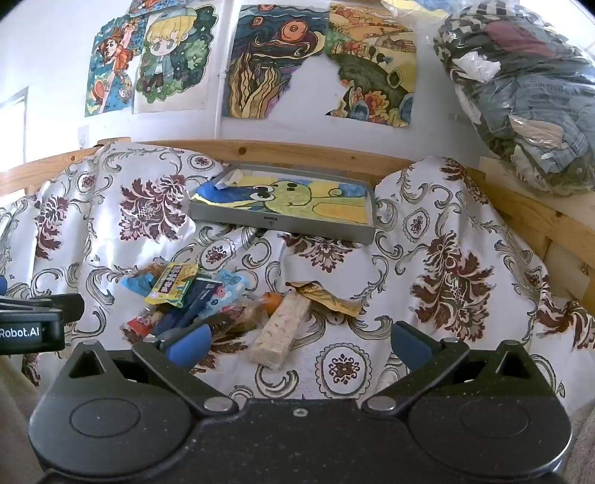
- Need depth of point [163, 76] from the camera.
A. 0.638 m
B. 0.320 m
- A
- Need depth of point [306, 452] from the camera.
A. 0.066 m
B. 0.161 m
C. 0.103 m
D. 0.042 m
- D
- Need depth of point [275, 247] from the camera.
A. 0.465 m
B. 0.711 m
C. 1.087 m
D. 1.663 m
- A
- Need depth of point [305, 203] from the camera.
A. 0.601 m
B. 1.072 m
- A
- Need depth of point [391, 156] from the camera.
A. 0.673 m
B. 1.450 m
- A
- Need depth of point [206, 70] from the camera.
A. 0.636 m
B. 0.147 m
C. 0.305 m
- A
